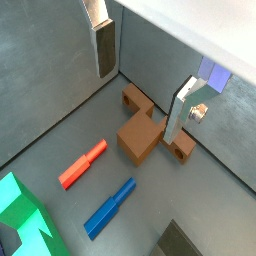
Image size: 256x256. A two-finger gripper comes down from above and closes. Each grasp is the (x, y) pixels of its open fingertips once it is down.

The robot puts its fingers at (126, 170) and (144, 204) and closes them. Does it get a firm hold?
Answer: No

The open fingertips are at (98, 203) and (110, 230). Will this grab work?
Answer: Yes

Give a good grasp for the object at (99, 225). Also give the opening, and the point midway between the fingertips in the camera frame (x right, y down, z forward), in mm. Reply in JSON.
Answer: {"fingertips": [[105, 194], [120, 220]], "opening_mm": 43, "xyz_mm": [-21, 100, 268]}

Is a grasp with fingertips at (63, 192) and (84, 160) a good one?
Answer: No

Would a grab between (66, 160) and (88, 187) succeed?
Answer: Yes

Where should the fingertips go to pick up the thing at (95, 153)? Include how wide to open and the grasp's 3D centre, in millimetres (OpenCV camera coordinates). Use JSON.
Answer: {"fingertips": [[80, 156], [91, 174]], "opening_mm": 39, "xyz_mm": [-76, 53, 304]}

